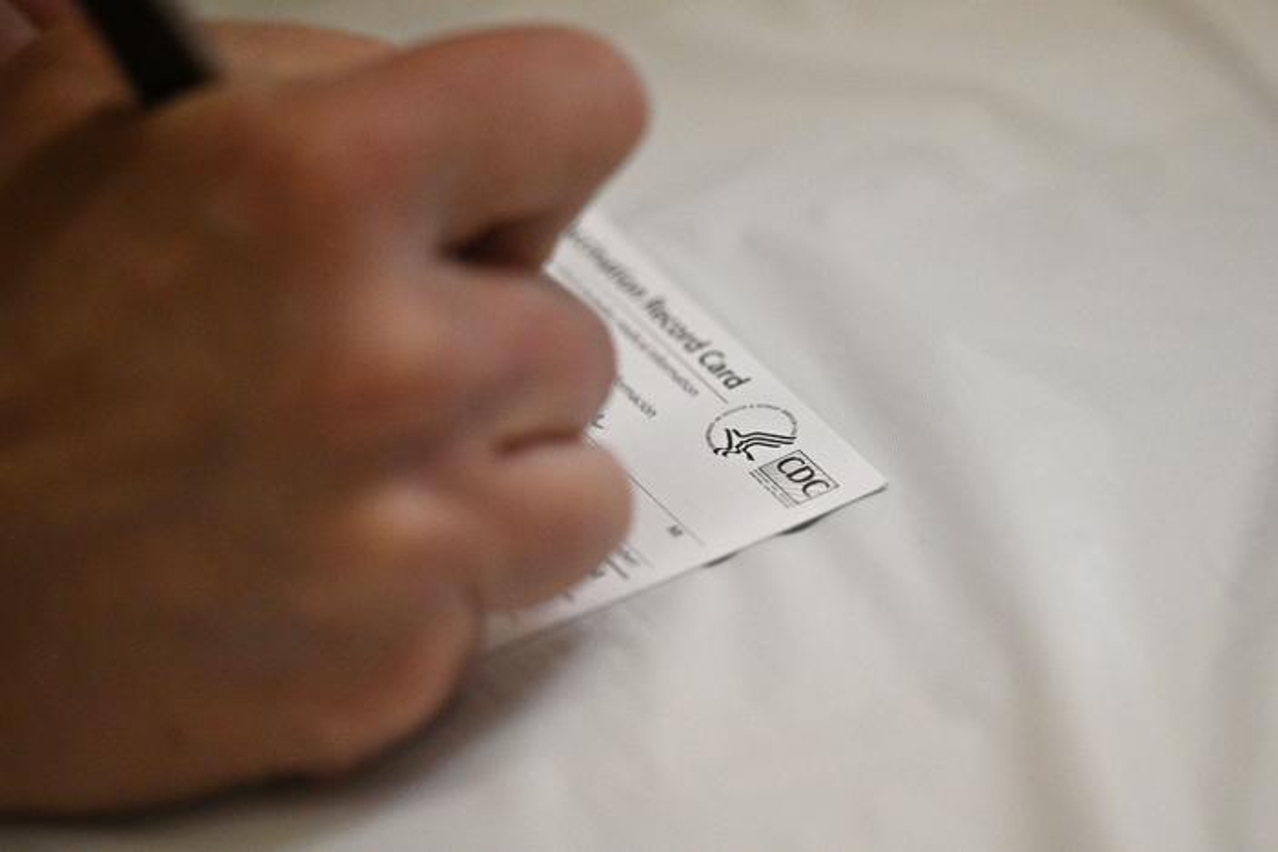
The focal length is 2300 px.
In this image, the depth of the white paper card at pixel (689,434) is roughly 0.349 meters.
